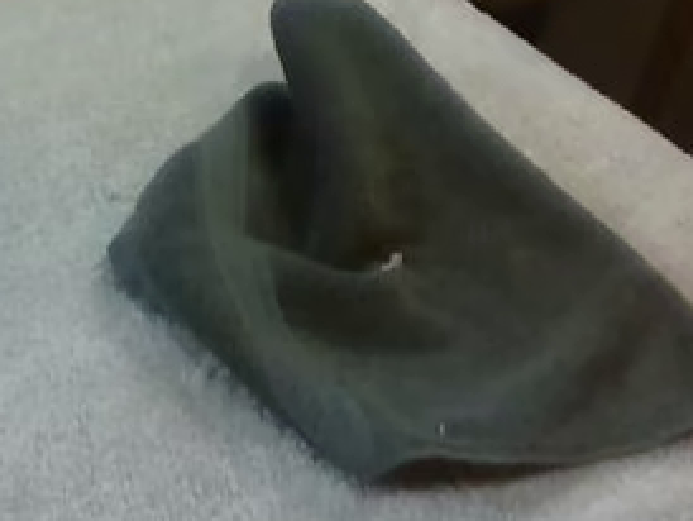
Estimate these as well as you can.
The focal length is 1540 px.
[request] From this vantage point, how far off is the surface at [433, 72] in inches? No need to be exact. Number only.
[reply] 25
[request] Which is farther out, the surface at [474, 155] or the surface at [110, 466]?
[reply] surface at [474, 155]
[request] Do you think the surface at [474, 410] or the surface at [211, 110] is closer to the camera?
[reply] surface at [474, 410]
